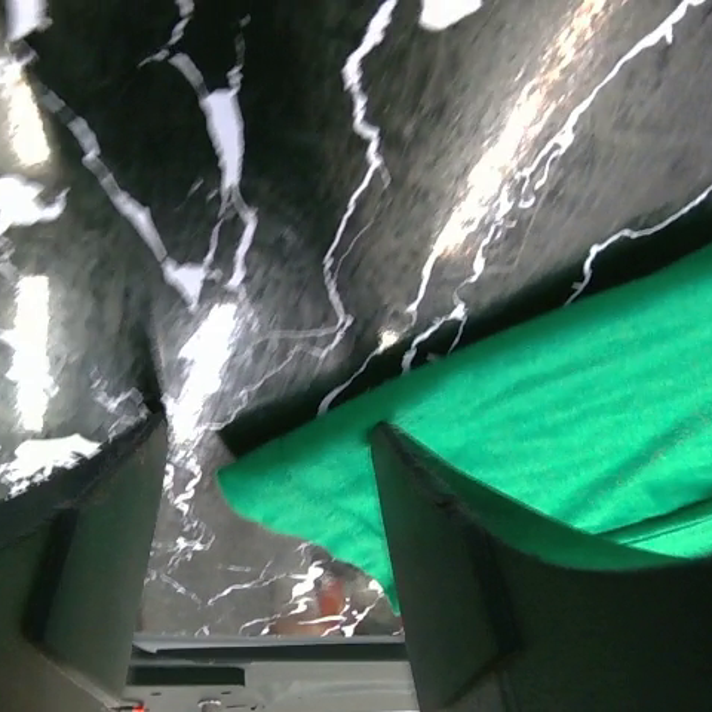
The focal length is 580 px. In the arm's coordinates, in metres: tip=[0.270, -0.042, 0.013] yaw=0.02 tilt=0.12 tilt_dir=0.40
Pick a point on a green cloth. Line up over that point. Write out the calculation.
Green cloth: at (602, 411)
Spot straight below the gripper: (267, 419)
Offset right in the image ≈ 0.086 m
Offset up in the image ≈ 0.005 m
Image right, in the arm's axes = (cos(yaw), sin(yaw)) = (cos(0.02), sin(0.02)) = (1.000, 0.020)
Image up, in the arm's axes = (-sin(yaw), cos(yaw)) = (-0.020, 1.000)
Move = offset right × image right + offset up × image up = 0.086 × (1.000, 0.020) + 0.005 × (-0.020, 1.000) = (0.086, 0.007) m
New position = tip + move = (0.270, -0.042) + (0.086, 0.007) = (0.356, -0.035) m
Distance to move = √(0.086² + 0.007²) = 0.086 m
Already lined up (within 0.02 m)? 0.086 ≥ 0.02, so no
